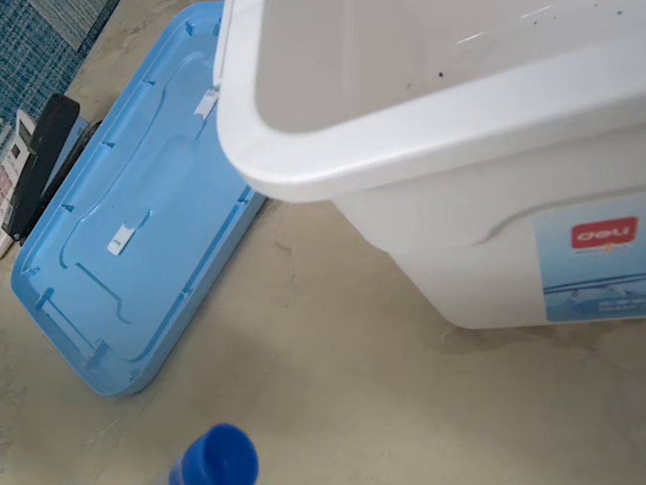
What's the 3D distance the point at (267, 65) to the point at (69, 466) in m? 0.320 m
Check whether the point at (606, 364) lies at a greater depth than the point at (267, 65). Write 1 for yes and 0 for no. 1
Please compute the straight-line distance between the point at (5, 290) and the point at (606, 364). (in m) 0.512 m
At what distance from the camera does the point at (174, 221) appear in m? 0.383 m
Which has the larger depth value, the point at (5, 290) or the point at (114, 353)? the point at (5, 290)
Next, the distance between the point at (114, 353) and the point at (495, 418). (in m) 0.263 m
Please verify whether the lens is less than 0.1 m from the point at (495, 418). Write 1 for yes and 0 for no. 0
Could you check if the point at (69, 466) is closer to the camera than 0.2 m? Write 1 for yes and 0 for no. 0
